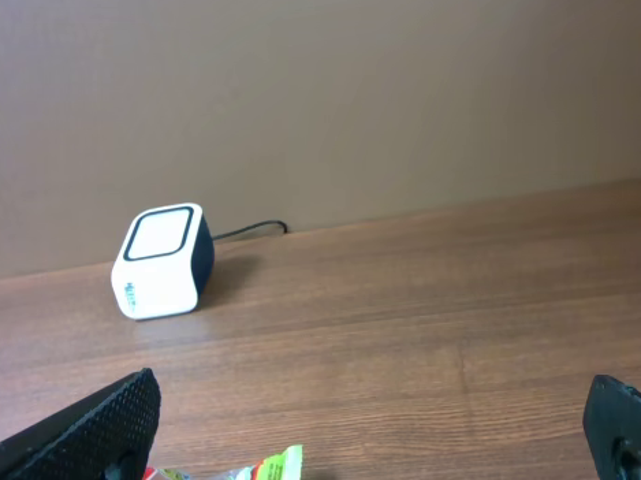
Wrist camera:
> To grasp the scanner at (160,263), what opening width is needed?
About 11.0cm
> Depth of the scanner at (160,263) from the viewer?
About 47.0cm
